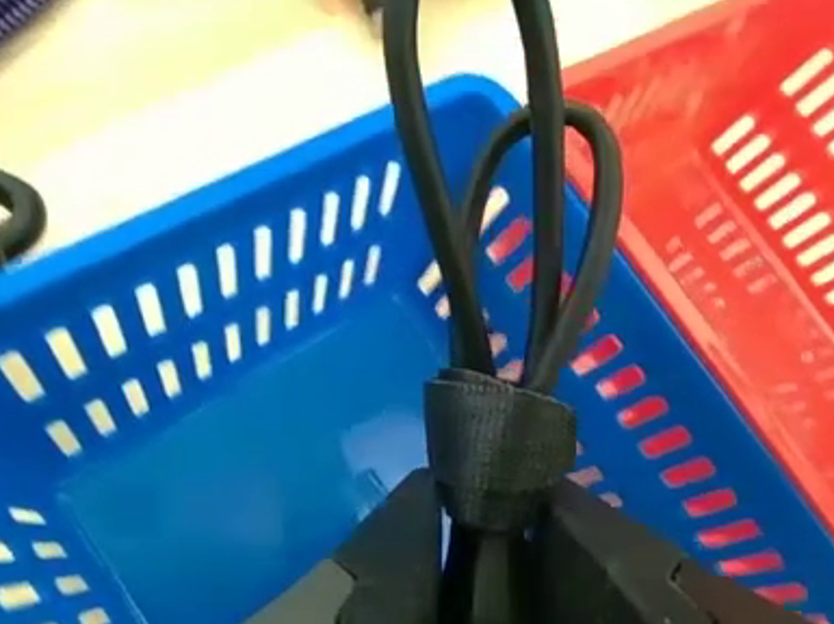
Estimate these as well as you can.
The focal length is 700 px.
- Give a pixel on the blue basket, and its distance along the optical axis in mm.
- [193, 451], 144 millimeters
